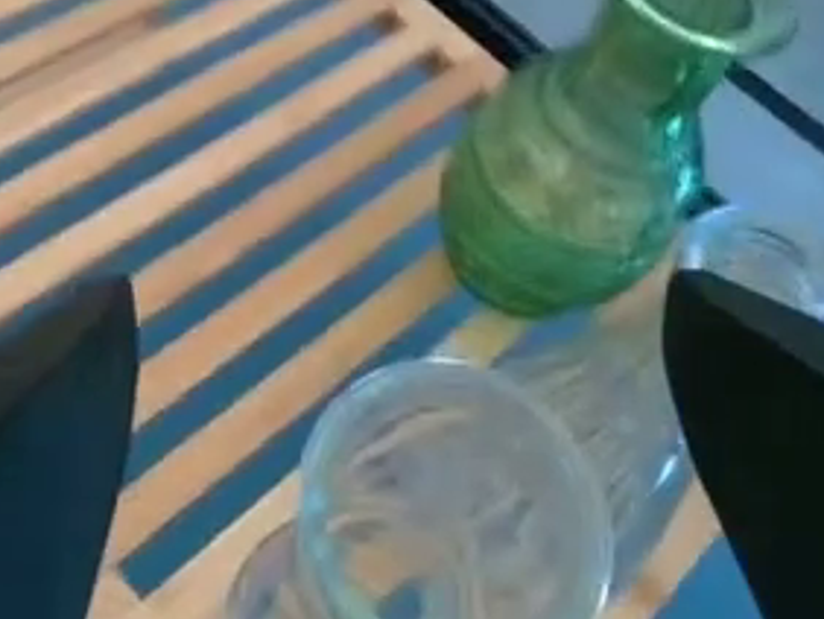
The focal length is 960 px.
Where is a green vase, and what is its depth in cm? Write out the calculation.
Location: (574, 179)
Endpoints: (521, 67), (703, 173)
Apparent size = √((703 − 521)² + (173 − 67)²) = 211 px
Real size ≈ 6.0 cm
Depth = focal length × real size ÷ apparent size = 960 × 6.0 ÷ 211 = 27.3 cm
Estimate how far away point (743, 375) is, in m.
0.09
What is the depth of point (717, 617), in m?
0.44
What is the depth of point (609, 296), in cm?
29.5
